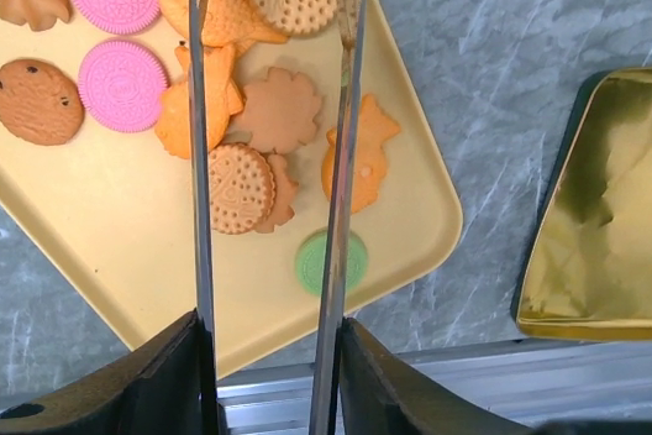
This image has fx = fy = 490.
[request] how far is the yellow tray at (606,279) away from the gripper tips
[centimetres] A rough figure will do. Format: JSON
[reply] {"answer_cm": 29}
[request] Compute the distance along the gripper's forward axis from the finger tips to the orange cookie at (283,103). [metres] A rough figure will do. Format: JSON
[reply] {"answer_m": 0.14}
